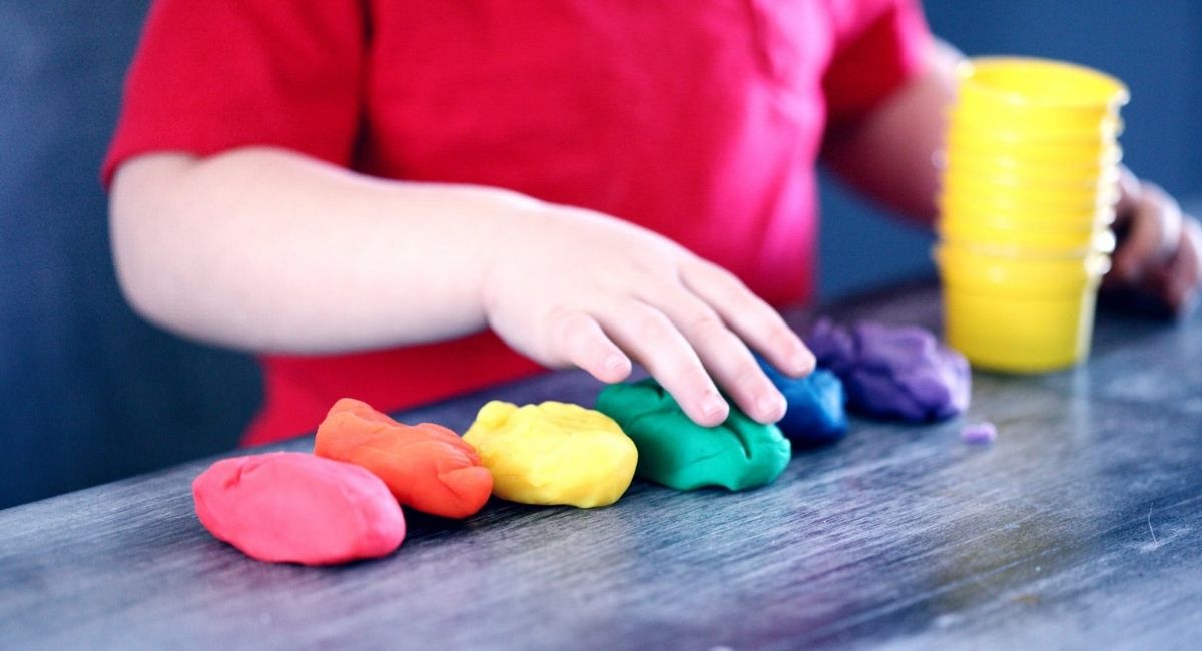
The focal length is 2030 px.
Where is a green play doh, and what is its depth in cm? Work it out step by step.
Pixel: (692, 441)
Endpoints: (596, 408), (781, 470)
Size in the image = sqrt((781 - 596)^2 + (470 - 408)^2) = 195 px
Real size: about 6.2 cm
Distance = focal length * real size / size in the image = 2030 * 6.2 / 195 = 64.5 cm
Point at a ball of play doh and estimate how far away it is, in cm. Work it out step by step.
Pixel: (298, 510)
Endpoints: (192, 493), (404, 524)
Size in the image = sqrt((404 - 192)^2 + (524 - 493)^2) = 214 px
Real size: about 6.2 cm
Distance = focal length * real size / size in the image = 2030 * 6.2 / 214 = 58.8 cm
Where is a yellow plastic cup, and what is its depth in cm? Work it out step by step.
Pixel: (1039, 90)
Endpoints: (960, 82), (1129, 98)
Size in the image = sqrt((1129 - 960)^2 + (98 - 82)^2) = 170 px
Real size: about 6.7 cm
Distance = focal length * real size / size in the image = 2030 * 6.7 / 170 = 80.0 cm
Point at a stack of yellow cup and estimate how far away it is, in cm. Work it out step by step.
Pixel: (1028, 209)
Endpoints: (1011, 370), (1042, 60)
Size in the image = sqrt((1042 - 1011)^2 + (370 - 60)^2) = 312 px
Real size: about 11.9 cm
Distance = focal length * real size / size in the image = 2030 * 11.9 / 312 = 77.4 cm
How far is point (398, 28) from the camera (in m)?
0.797
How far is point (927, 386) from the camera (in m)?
0.699
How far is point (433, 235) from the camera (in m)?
0.714
